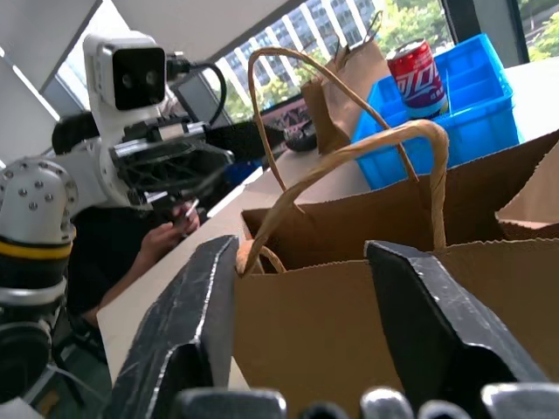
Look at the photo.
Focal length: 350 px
- Which is further into the scene, the spot at pixel [390, 141] or the spot at pixel [173, 321]?
- I think the spot at pixel [390, 141].
- Please tell me the depth of the spot at pixel [111, 150] as seen from the camera. Report lengths in inches. No need to be exact.
- Around 9 inches.
- Give an estimate of the distance between the spot at pixel [390, 141] and the spot at pixel [312, 227]. Report lengths in inches. No need to be exact.
- Around 6 inches, point to point.
- For this image, determine the depth of the spot at pixel [378, 257]. Report lengths in inches. No need to be exact.
- Roughly 4 inches.
- Which has the larger depth value, the spot at pixel [179, 247] or the spot at pixel [16, 182]?
- It's the spot at pixel [179, 247].
- What's the range from the camera to the spot at pixel [312, 227]? Report lengths in inches. No need to be exact.
- It's roughly 11 inches from the lens.
